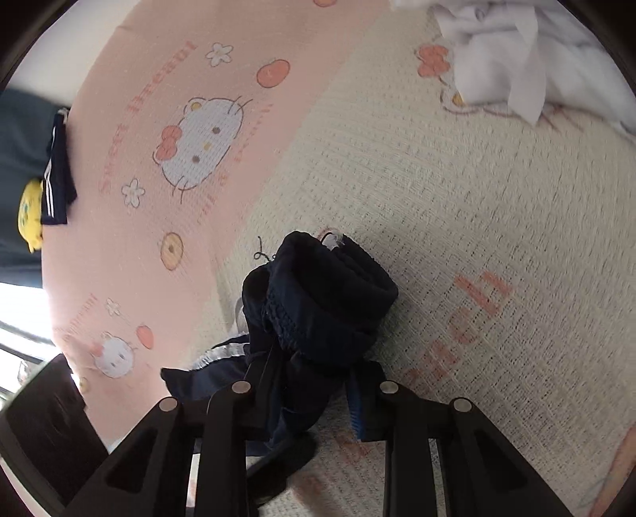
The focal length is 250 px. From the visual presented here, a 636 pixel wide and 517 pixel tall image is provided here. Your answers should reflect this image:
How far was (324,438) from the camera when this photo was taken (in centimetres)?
12.2

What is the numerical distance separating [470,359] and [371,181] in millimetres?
120

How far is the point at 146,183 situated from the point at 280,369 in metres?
0.441

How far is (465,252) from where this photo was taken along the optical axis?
96 mm

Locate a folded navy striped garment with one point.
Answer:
(58,175)

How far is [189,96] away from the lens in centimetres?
31.8

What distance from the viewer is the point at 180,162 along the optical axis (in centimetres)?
34.1

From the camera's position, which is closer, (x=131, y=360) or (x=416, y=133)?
(x=416, y=133)

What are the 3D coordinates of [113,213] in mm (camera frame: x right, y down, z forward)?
(-411, -119, 355)

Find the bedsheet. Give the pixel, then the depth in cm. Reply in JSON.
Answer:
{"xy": [438, 218], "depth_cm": 11.0}

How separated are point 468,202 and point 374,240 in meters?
0.058

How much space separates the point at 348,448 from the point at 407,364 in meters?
0.060

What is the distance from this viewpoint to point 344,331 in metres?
0.087

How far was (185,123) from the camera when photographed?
1.073ft

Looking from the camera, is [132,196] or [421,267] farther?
[132,196]

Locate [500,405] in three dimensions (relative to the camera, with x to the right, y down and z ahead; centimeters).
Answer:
(7.4, 5.4, 6.7)

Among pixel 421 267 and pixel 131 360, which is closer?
pixel 421 267

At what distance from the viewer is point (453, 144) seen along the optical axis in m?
0.108

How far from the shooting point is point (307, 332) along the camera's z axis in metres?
0.088
